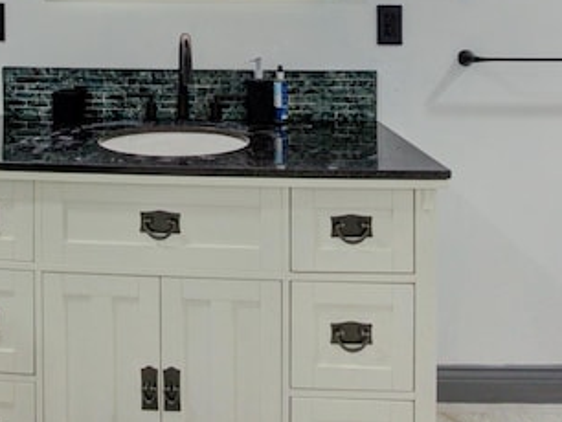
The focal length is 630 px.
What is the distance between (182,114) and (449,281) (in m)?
0.93

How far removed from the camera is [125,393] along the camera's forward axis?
1258 mm

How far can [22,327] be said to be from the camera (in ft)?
4.03

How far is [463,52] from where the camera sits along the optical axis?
1834 mm

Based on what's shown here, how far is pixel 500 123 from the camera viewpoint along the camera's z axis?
189 cm

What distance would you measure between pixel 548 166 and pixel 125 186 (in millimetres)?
1306

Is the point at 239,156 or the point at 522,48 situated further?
the point at 522,48

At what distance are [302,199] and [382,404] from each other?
1.39 feet

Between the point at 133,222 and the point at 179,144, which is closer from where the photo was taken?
the point at 133,222

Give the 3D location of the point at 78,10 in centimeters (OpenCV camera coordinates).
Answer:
(-61, -60, 178)

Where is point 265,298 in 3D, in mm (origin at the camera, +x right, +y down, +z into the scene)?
(-34, 163, 1221)

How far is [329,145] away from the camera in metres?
1.43

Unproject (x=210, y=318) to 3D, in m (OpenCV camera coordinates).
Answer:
(-0.14, 0.21, 1.23)

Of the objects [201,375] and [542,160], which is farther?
[542,160]

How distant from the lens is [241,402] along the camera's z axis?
1.26 m

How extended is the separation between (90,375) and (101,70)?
36.8 inches

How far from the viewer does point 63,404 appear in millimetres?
1260

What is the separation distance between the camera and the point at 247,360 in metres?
1.25

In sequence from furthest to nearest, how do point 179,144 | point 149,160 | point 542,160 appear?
1. point 542,160
2. point 179,144
3. point 149,160

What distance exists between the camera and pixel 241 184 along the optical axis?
1171 millimetres

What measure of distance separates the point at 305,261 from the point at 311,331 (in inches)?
5.4

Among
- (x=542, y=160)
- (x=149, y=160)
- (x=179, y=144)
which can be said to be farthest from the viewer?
(x=542, y=160)

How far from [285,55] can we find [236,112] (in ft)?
0.73
